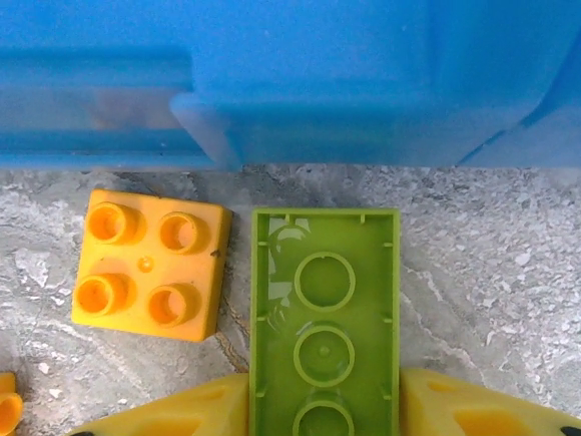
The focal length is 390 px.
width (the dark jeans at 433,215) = Not in this picture.
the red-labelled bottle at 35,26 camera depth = Red-labelled bottle not found.
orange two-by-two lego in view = YES.
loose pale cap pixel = Can't see any loose pale cap.
